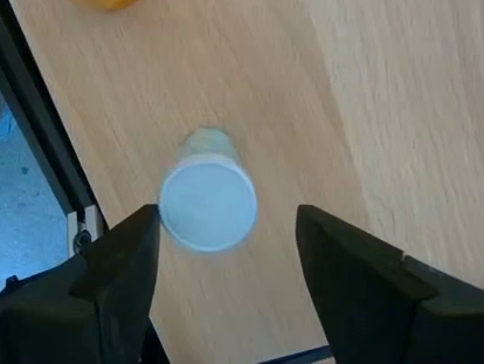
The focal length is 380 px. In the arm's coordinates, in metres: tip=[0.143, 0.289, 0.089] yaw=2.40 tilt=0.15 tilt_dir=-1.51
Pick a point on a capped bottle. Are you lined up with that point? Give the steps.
Capped bottle: at (208, 202)
Going straight down, the gripper lands at: (236, 216)
Error right in the picture: about -0.007 m
Error up in the picture: about 0.009 m
Picture right, in the arm's axes = (cos(yaw), sin(yaw)) = (cos(2.40), sin(2.40)) = (-0.737, 0.675)
Picture up, in the arm's axes = (-sin(yaw), cos(yaw)) = (-0.675, -0.737)
Move = error right * picture right + error up * picture up = -0.007 * (-0.737, 0.675) + 0.009 * (-0.675, -0.737) = (-0.001, -0.011) m
Target = tip + move = (0.143, 0.289) + (-0.001, -0.011) = (0.142, 0.278) m
Distance to move = sqrt((-0.001)^2 + (-0.011)^2) = 0.011 m
Lined up (within 0.02 m)? 0.011 < 0.02, so yes
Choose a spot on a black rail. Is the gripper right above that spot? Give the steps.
Black rail: at (25, 82)
Going straight down, the gripper lands at: (236, 216)
Error right in the picture: about -0.105 m
Error up in the picture: about 0.031 m
Picture right, in the arm's axes = (cos(yaw), sin(yaw)) = (cos(2.40), sin(2.40)) = (-0.737, 0.675)
Picture up, in the arm's axes = (-sin(yaw), cos(yaw)) = (-0.675, -0.737)
Move = error right * picture right + error up * picture up = -0.105 * (-0.737, 0.675) + 0.031 * (-0.675, -0.737) = (0.056, -0.094) m
Target = tip + move = (0.143, 0.289) + (0.056, -0.094) = (0.199, 0.195) m
Distance to move = sqrt(0.056^2 + (-0.094)^2) = 0.109 m
Lined up (within 0.02 m)? 0.109 >= 0.02, so no
